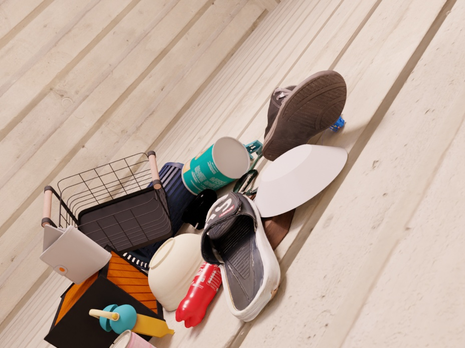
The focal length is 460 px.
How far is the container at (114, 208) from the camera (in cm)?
96.9
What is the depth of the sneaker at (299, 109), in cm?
79.4
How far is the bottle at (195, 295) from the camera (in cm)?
71.8
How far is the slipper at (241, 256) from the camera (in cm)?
66.9
